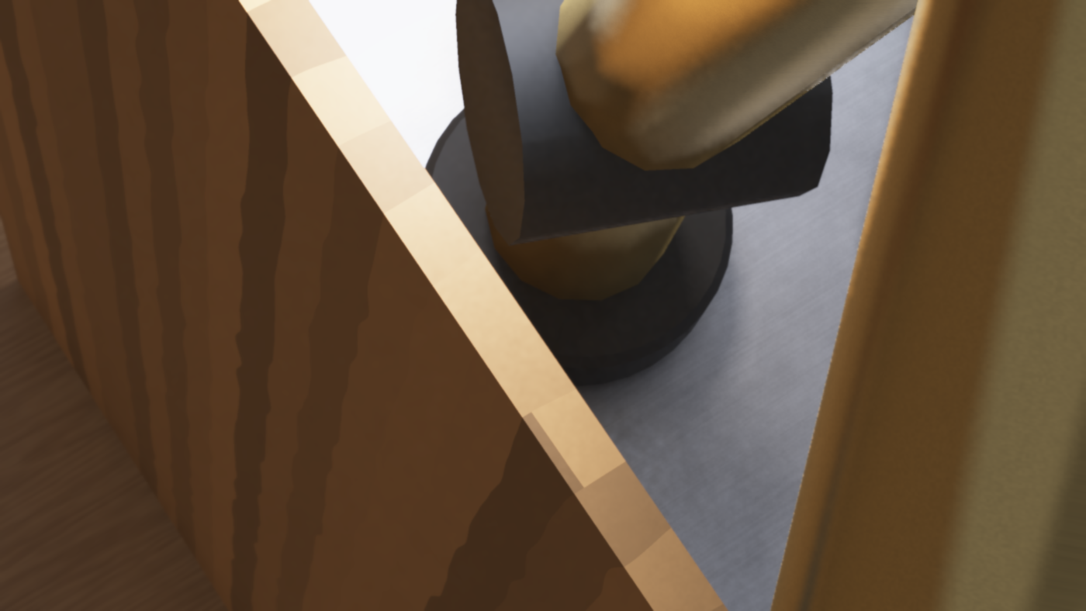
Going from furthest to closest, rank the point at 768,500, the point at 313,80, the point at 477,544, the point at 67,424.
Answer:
the point at 67,424
the point at 768,500
the point at 477,544
the point at 313,80

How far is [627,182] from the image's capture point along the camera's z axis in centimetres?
76.5

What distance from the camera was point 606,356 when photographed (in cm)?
91.5

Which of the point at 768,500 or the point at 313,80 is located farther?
the point at 768,500

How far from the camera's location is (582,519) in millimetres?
710

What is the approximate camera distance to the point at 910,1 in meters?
0.543

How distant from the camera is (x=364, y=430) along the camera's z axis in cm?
93.9

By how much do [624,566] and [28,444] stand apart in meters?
1.219

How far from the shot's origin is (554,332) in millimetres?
915

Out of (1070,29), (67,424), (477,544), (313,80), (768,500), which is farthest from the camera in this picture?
(67,424)

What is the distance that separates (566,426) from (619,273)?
0.628 feet

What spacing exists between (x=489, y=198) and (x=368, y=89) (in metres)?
0.098

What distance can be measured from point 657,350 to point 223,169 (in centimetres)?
19.3

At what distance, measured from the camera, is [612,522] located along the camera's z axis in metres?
0.702

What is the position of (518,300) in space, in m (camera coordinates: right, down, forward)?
(-0.010, -0.002, 0.917)

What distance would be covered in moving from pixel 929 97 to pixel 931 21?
1.3 centimetres

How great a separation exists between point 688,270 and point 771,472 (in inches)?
3.72

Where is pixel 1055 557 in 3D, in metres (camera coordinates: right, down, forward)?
(0.076, 0.037, 0.329)

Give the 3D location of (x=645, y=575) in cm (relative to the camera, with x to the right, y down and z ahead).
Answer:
(3.2, 8.5, 69.8)

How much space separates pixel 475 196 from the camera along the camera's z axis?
36.55 inches

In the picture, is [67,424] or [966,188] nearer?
[966,188]

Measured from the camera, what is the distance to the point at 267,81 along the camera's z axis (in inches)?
30.10

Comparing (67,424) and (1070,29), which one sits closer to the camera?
(1070,29)
